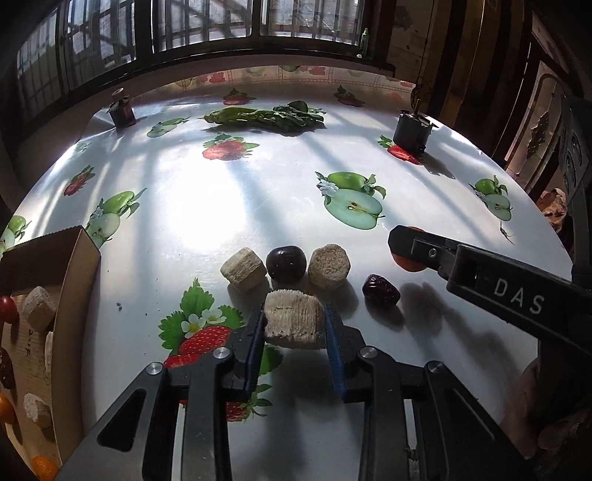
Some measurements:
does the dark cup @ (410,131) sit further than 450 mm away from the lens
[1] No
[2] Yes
1

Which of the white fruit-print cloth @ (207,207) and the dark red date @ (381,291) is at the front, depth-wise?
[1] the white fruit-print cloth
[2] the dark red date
2

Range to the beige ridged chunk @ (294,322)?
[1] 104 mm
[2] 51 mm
1

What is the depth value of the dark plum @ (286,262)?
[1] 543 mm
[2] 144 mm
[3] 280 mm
2

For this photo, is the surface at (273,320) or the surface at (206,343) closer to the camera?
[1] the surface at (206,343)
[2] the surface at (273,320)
2

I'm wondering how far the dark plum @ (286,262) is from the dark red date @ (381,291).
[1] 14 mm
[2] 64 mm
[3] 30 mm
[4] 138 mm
2

